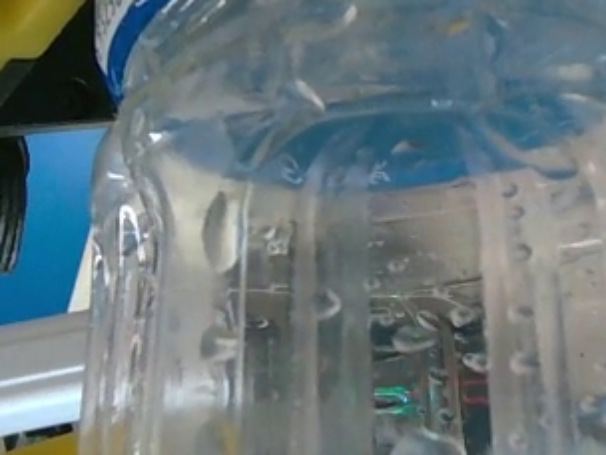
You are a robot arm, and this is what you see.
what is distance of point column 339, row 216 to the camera Roughly 67 mm
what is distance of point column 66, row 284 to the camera Roughly 700 mm
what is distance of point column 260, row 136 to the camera Roughly 68 mm
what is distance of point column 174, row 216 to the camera Roughly 71 mm
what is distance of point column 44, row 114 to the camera Roughly 125 mm
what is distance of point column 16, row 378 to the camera Roughly 419 mm
